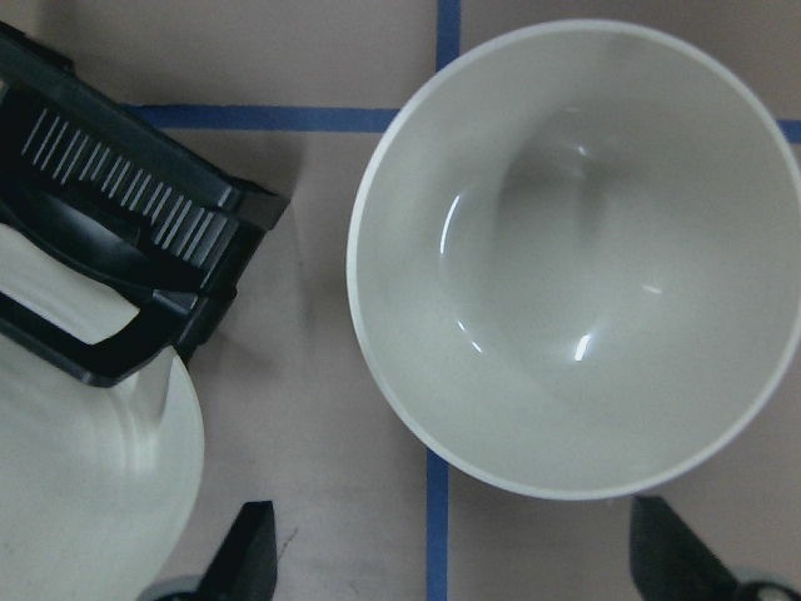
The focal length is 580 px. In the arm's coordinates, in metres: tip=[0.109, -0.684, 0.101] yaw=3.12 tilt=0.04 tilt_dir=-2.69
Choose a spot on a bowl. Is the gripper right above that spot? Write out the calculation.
Bowl: at (573, 238)
Spot straight below the gripper: (438, 464)
Gap right in the image ≈ 0.064 m
Gap up in the image ≈ 0.075 m
Image right, in the arm's axes = (cos(yaw), sin(yaw)) = (cos(3.12), sin(3.12)) = (-1.000, 0.022)
Image up, in the arm's axes = (-sin(yaw), cos(yaw)) = (-0.022, -1.000)
Move = gap right × image right + gap up × image up = 0.064 × (-1.000, 0.022) + 0.075 × (-0.022, -1.000) = (-0.066, -0.074) m
New position = tip + move = (0.109, -0.684) + (-0.066, -0.074) = (0.043, -0.758) m
Length of the move = √((-0.066)² + (-0.074)²) = 0.099 m
Lined up (within 0.02 m)? 0.099 ≥ 0.02, so no
